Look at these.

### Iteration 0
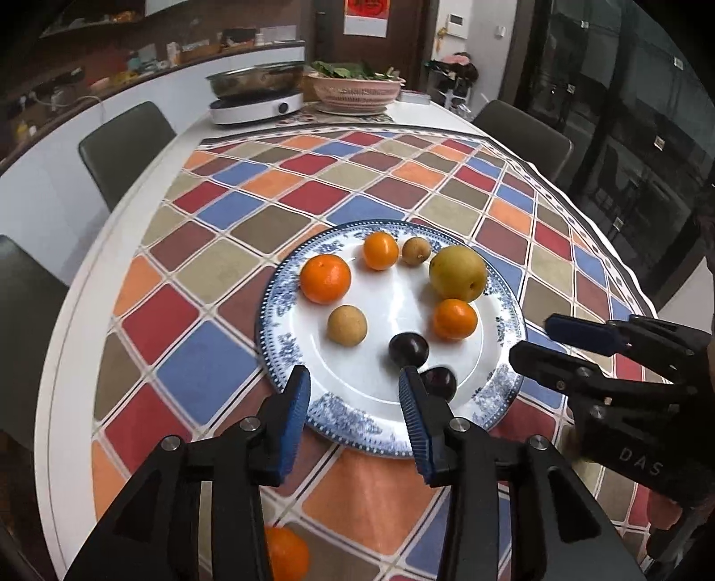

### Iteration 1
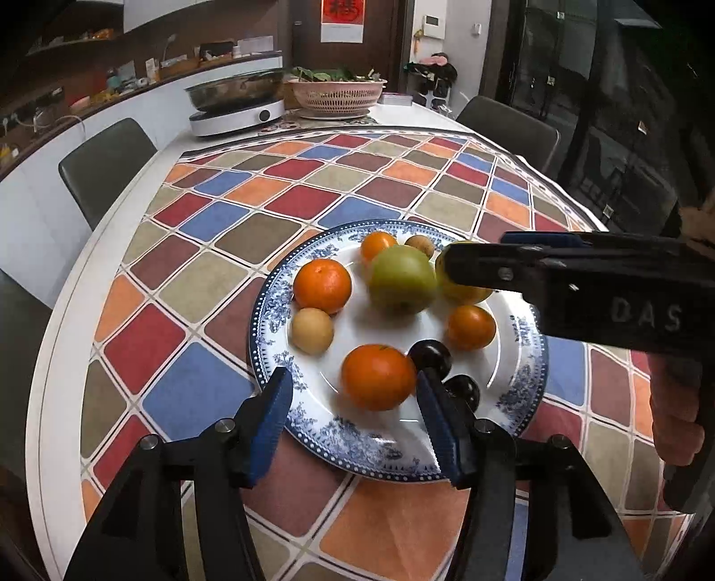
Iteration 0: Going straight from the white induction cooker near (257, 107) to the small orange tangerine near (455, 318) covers 60.7 centimetres.
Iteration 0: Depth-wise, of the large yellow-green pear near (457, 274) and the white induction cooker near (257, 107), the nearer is the large yellow-green pear.
